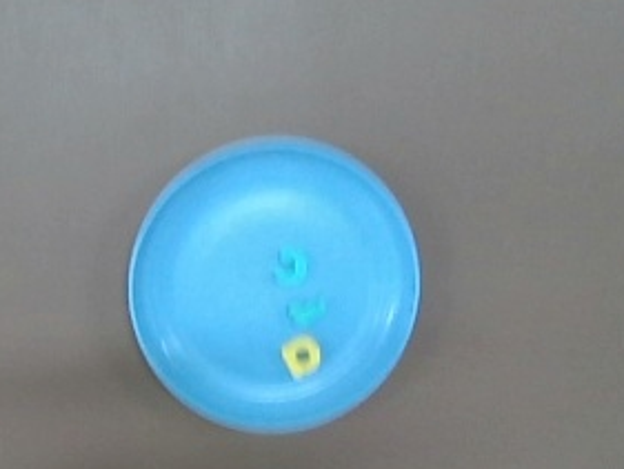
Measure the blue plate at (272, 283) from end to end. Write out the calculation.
True size ≈ 20.0 cm
Opposite edges: (274, 138), (274, 432)
Size in pixels = 432 - 138 = 294 px
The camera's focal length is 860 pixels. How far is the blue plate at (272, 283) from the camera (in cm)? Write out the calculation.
Depth = focal length · true size / size in pixels = 860 · 20.0 / 294 = 58.5 cm
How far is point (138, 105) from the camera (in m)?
0.573
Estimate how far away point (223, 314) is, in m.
0.605
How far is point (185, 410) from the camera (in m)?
0.624
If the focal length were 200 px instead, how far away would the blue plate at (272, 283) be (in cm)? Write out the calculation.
Depth = focal length · true size / size in pixels = 200 · 20.0 / 294 = 13.6 cm
